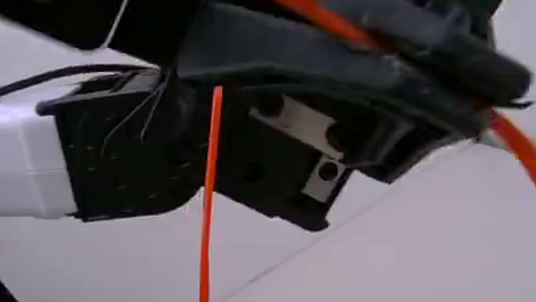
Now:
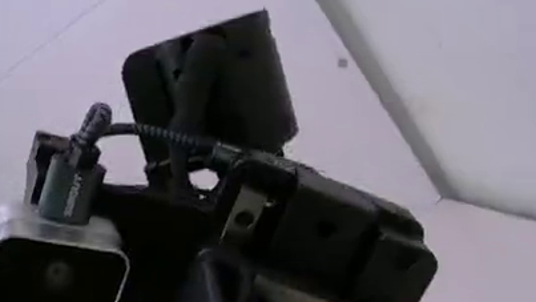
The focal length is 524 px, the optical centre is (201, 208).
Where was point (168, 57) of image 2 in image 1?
moved
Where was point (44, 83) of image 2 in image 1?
out of view
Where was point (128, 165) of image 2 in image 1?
hidden
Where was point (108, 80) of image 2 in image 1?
out of view
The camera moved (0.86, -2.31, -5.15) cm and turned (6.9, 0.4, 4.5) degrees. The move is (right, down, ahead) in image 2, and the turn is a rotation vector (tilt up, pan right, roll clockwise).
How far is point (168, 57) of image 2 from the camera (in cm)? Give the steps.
In image 1: it moved, so can't triangulate
Depth by eye: about 22.3 cm
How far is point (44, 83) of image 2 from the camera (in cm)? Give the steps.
In image 1: out of view, so can't triangulate
Depth by eye: about 79.3 cm
